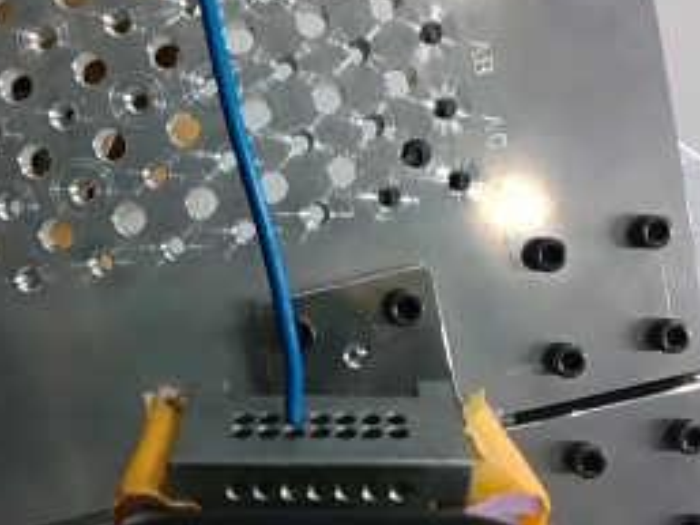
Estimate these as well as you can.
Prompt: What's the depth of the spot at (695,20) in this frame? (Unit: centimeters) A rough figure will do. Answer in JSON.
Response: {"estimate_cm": 25}

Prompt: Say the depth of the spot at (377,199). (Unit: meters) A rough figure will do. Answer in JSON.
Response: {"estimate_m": 0.23}

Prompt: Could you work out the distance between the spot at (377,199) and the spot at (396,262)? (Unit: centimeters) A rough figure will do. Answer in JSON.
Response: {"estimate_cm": 2}

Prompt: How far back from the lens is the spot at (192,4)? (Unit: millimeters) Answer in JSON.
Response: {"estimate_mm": 218}

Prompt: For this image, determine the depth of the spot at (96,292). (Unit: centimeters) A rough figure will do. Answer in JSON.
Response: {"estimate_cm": 22}

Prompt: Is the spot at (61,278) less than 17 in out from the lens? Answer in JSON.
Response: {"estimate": true}

